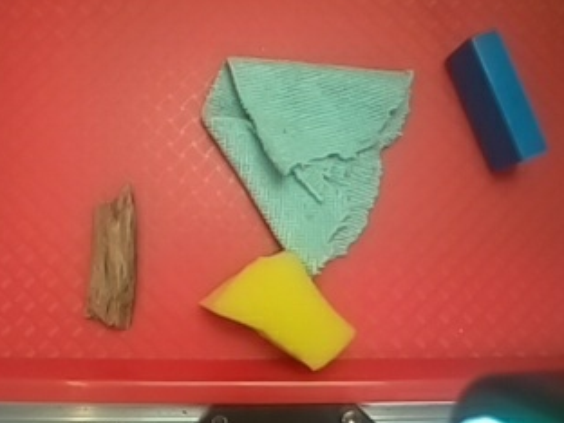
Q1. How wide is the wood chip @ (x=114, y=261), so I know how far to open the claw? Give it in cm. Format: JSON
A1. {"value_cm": 2.2}

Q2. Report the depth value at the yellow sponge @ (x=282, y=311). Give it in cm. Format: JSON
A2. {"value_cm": 25.3}

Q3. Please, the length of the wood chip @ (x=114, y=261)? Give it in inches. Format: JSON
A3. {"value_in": 2.5}

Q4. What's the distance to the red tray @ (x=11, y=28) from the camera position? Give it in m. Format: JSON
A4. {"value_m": 0.287}

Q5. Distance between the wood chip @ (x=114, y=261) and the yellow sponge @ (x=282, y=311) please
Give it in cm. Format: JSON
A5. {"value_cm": 7.9}

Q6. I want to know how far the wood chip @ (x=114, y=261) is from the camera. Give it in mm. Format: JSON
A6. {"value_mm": 270}

